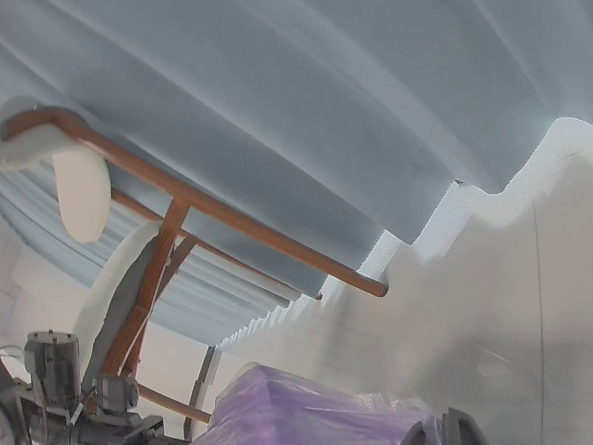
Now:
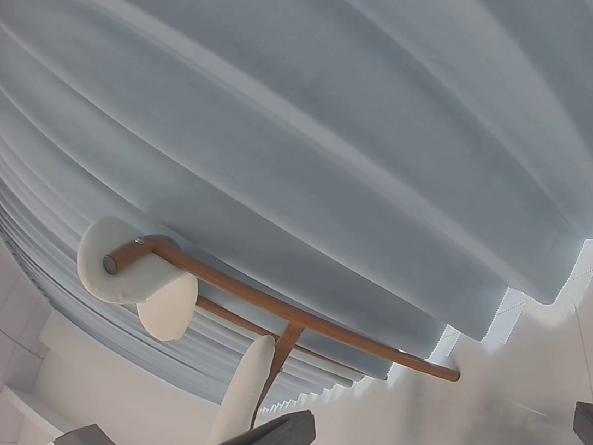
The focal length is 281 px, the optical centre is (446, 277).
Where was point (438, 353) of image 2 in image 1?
[371, 264]
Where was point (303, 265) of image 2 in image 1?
[210, 141]
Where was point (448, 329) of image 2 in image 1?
[385, 235]
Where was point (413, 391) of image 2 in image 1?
[341, 310]
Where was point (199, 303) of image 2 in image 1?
[115, 196]
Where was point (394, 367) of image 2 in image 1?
[328, 281]
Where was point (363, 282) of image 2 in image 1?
[278, 165]
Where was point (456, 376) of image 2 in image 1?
[383, 291]
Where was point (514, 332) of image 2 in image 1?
[457, 240]
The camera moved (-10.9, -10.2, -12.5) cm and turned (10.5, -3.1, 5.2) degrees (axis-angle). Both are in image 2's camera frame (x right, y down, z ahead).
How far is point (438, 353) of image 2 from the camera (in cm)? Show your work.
In image 1: (371, 264)
Lens distortion: small
Without the rotation = (371, 264) rotated by (-10.5, 3.1, -5.2) degrees = (388, 322)
Disparity in x = 388 - 438 = -50 px
Pixels from centre = 388 - 446 = -58 px
Depth = (focal length * move right - pixels from centre * move ahead) / disparity = (281 * (-10.9) - (-58) * (-12.5)) / (-50) = (-3062.9 - 725) / (-50) = -3787.9 / (-50) = 75.8 cm
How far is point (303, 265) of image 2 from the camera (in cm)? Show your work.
In image 1: (210, 141)
Lens distortion: too large to triangulate
Depth by eye ≈ 55.4 cm
